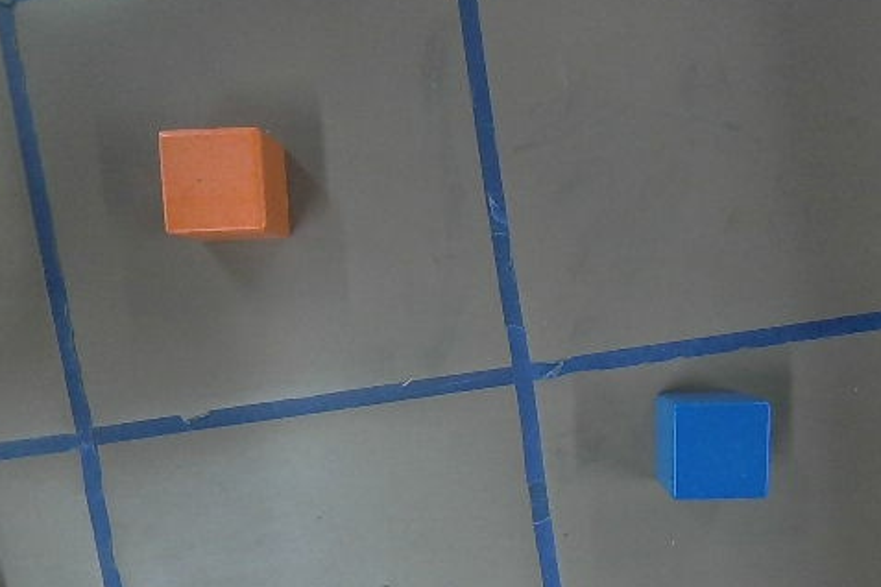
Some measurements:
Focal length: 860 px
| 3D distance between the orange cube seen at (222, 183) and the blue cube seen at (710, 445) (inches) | 11 |
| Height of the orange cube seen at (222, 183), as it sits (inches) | 2 |
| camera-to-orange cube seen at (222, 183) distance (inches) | 16 |
